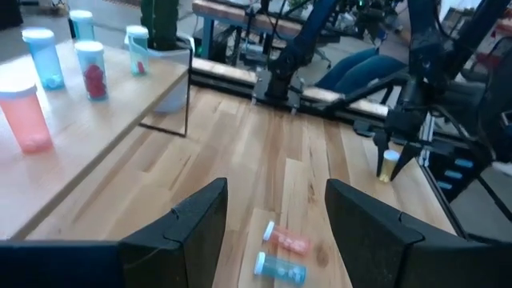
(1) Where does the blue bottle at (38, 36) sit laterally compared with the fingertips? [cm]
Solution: Taken left-right from the claw, the blue bottle at (38, 36) is located 24 centimeters left.
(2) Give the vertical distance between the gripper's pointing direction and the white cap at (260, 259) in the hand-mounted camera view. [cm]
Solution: From the hand camera's perspective, the white cap at (260, 259) is offset from the gripper centerline by 19 centimeters down.
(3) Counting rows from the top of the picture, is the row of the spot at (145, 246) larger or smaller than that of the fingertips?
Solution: The row number is larger for the spot at (145, 246).
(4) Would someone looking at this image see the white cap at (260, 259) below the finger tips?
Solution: Yes.
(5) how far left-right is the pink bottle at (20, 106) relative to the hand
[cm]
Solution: In the left-right direction, the pink bottle at (20, 106) is displaced from the claw by 19 centimeters left.
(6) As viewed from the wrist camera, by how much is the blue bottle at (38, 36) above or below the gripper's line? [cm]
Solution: The up/down offset of the blue bottle at (38, 36) from the tool axis, in the gripper's own frame, is 7 centimeters up.
